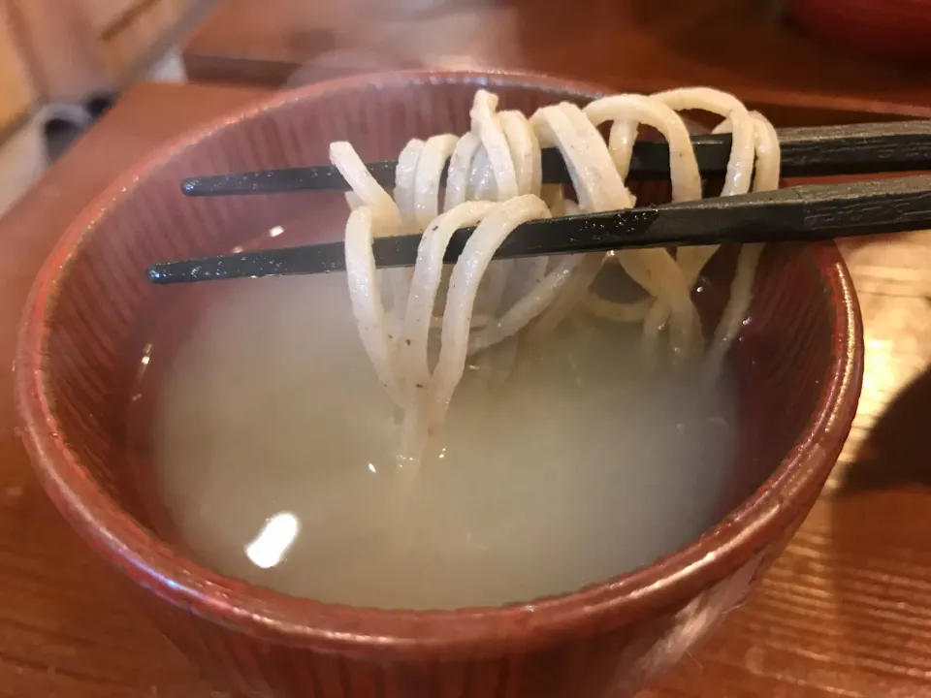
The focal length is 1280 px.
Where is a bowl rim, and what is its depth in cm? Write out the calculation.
Location: (398, 622)
Opposite edges: (25, 430), (811, 500)
Size in the image = √((811 − 25)² + (500 − 430)²) = 789 px
Actual size ≈ 10.8 cm
Distance from the camera = focal length × actual size / size in the image = 1280 × 10.8 / 789 = 17.5 cm
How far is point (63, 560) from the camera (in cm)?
22.9
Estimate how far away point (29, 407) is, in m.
0.19
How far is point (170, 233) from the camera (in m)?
0.24
